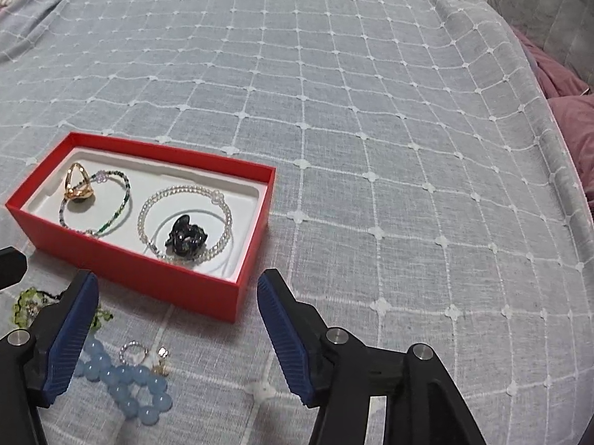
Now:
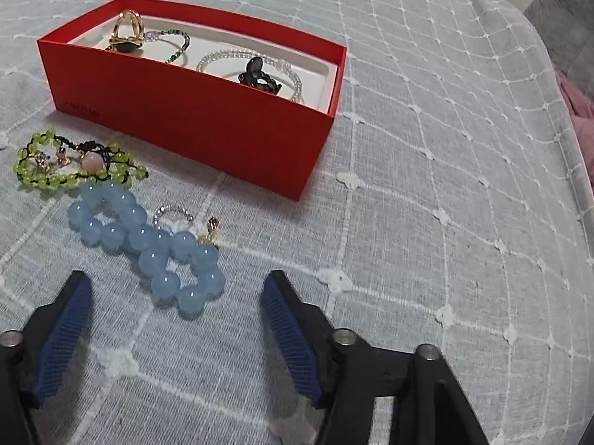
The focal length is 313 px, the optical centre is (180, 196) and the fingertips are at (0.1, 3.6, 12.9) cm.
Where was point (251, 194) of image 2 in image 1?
[194, 323]
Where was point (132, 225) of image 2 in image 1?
[101, 368]
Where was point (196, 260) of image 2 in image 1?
[150, 386]
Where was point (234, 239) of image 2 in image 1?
[180, 365]
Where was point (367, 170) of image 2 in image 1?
[304, 278]
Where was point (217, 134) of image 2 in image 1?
[158, 284]
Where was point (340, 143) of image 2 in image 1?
[280, 253]
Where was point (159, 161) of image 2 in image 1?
[121, 301]
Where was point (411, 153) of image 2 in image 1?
[357, 240]
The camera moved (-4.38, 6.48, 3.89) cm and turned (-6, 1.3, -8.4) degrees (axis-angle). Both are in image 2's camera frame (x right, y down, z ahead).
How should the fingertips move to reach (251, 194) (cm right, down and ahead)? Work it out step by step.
Match in image 1: (194, 323)
Lens distortion: too large to triangulate
Estimated depth ~ 16.1 cm
Right of the camera = (x - centre x) * depth / focal length = (251 - 180) * 16.1 / 313 = 3.7 cm
Down from the camera = (y - centre y) * depth / focal length = (194 - 196) * 16.1 / 313 = -0.1 cm
From the fingertips = (right, down, depth) - fingertips = (3.7, -0.1, 16.1) - (0.1, 3.6, 12.9) = (3.6, -3.7, 3.2) cm
Between the fingers? no
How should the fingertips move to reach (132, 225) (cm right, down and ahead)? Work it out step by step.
Match in image 1: (101, 368)
Lens distortion: too large to triangulate
Estimated depth ~ 14.1 cm
Right of the camera = (x - centre x) * depth / focal length = (132 - 180) * 14.1 / 313 = -2.2 cm
Down from the camera = (y - centre y) * depth / focal length = (225 - 196) * 14.1 / 313 = 1.3 cm
From the fingertips = (right, down, depth) - fingertips = (-2.2, 1.3, 14.1) - (0.1, 3.6, 12.9) = (-2.3, -2.3, 1.2) cm
Between the fingers? no
